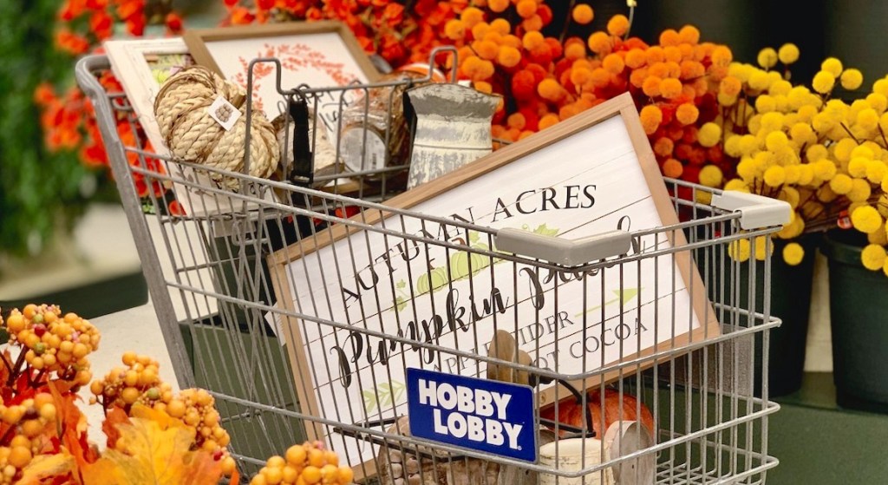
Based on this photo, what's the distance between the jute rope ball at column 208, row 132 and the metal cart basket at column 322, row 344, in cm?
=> 29 cm
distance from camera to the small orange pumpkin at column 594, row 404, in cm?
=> 186 cm
